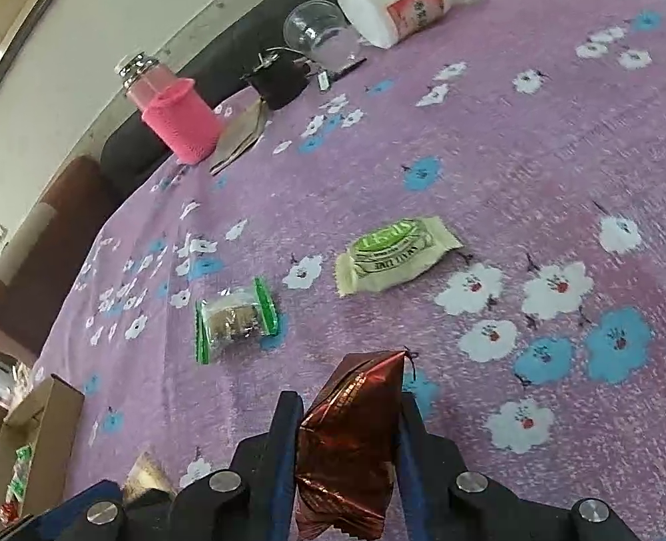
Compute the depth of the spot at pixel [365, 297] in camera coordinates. 19 cm.
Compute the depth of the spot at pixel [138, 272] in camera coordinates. 41 cm.
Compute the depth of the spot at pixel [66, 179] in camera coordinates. 156 cm.
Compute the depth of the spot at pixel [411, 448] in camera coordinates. 9 cm.
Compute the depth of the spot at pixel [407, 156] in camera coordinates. 24 cm.
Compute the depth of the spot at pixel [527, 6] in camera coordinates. 27 cm.
